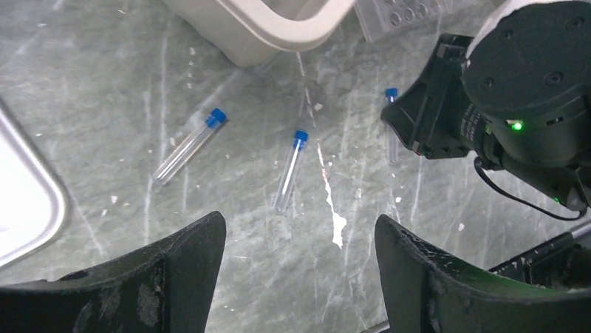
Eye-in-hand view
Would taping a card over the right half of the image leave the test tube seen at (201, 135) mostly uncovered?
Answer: Yes
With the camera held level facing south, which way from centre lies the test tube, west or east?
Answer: East
